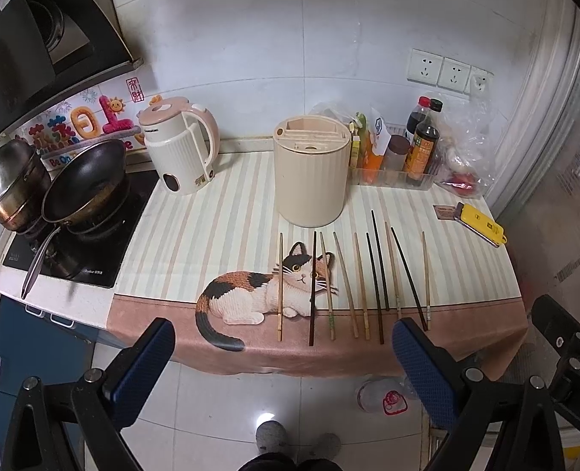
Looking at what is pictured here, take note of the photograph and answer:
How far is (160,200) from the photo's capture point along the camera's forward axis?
2.164 feet

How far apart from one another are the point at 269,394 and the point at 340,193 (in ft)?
3.184

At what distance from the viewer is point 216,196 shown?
2.151ft

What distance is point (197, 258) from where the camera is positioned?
0.551 meters

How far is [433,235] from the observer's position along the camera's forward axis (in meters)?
0.570

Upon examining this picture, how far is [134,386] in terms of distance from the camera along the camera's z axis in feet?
0.226

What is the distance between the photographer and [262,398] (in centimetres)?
102.3

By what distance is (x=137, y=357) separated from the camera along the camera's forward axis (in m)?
0.077

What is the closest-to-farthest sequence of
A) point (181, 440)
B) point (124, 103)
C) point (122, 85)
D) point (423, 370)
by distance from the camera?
1. point (423, 370)
2. point (122, 85)
3. point (124, 103)
4. point (181, 440)

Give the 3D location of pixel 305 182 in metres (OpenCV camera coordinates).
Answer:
(0.029, -0.098, 0.480)

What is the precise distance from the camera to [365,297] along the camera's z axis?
0.489 metres

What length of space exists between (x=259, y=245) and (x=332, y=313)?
0.698 feet

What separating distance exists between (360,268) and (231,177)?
16.38 inches

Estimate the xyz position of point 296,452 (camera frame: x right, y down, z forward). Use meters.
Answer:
(0.036, 0.956, 0.863)

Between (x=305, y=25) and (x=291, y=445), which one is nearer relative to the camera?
(x=305, y=25)

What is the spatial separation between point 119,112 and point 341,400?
142.0 cm

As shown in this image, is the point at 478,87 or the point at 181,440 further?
the point at 181,440

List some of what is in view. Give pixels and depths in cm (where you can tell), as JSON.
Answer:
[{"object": "striped cat-print cloth", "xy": [204, 235], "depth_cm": 58.7}, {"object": "wok", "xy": [85, 186], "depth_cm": 61.9}, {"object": "steel pot", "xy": [10, 181]}, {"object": "cream cylindrical utensil holder", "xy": [310, 173], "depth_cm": 46.0}]
